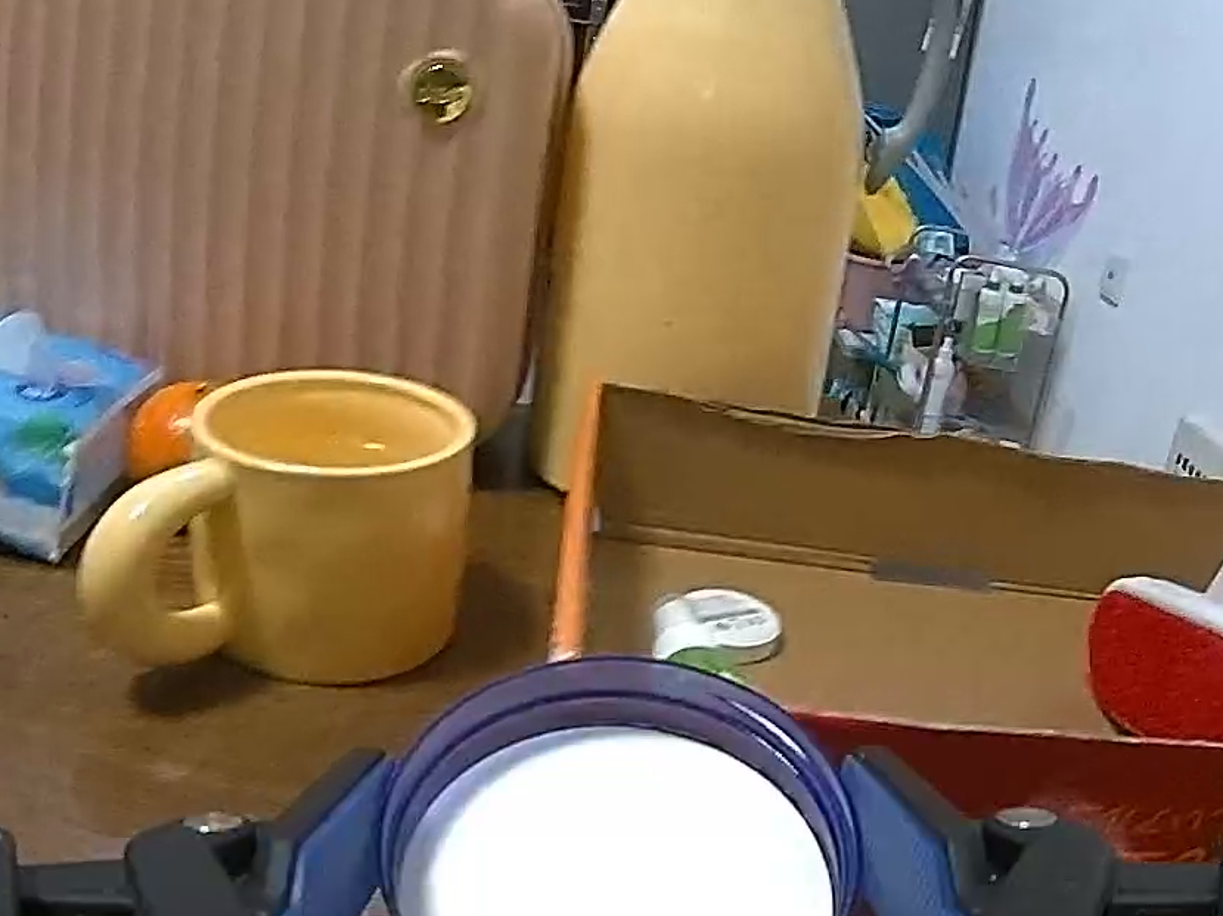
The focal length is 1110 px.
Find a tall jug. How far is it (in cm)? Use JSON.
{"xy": [714, 152], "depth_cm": 44.9}
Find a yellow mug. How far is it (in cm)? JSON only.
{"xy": [320, 491], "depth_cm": 31.9}
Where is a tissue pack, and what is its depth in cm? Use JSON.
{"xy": [9, 444], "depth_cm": 36.3}
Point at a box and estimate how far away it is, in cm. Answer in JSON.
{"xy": [936, 577], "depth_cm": 48.2}
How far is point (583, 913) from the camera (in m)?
0.14
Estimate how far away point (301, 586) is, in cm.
33.1
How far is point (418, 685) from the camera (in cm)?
35.6
